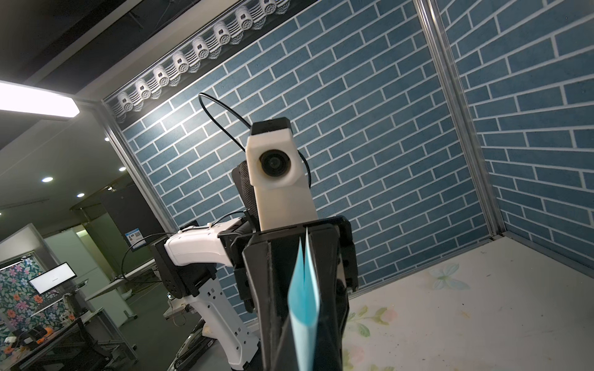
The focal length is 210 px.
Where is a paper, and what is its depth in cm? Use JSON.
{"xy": [306, 322], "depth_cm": 8.4}
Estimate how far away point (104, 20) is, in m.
1.433
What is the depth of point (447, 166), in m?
0.663
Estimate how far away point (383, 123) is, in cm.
64.3
